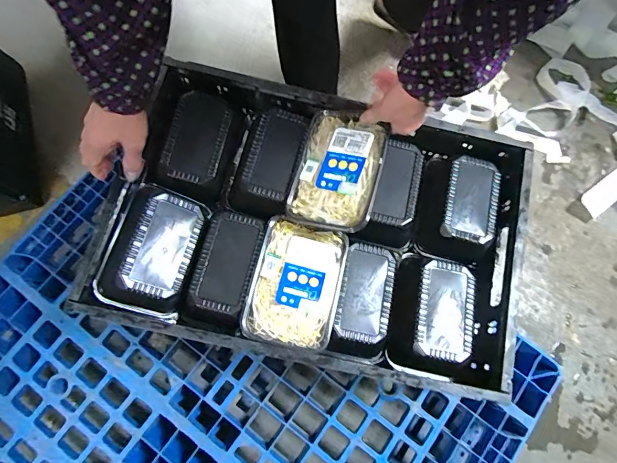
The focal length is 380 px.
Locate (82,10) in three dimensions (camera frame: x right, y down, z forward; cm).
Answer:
(-20.6, -20.1, 35.1)

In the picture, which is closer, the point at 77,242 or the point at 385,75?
the point at 385,75

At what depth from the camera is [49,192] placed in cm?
91.3

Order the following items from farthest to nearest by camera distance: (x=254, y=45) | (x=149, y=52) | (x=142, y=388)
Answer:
(x=254, y=45)
(x=142, y=388)
(x=149, y=52)

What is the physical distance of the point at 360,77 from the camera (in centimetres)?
105.6

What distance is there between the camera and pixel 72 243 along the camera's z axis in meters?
0.772

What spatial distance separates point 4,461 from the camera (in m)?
0.660

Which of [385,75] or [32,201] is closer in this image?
[385,75]

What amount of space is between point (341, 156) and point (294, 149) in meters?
0.078

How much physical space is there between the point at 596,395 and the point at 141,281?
1.005 m

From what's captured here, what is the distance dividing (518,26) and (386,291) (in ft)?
1.157

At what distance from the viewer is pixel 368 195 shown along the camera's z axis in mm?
531

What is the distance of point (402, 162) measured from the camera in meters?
0.619

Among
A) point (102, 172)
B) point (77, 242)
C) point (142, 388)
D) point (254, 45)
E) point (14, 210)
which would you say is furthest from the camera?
point (254, 45)

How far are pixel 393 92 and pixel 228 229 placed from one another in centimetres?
29.3

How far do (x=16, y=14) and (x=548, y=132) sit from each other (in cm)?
153.2

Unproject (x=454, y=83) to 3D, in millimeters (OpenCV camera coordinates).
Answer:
(160, -162, 422)

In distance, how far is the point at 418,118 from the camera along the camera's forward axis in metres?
0.499

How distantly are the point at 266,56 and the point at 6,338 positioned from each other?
3.019 feet

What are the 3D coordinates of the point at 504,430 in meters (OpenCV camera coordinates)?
(0.363, 0.369, 0.714)

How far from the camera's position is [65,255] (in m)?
0.769

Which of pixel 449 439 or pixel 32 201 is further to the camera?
pixel 32 201

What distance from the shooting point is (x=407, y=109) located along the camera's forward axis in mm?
488
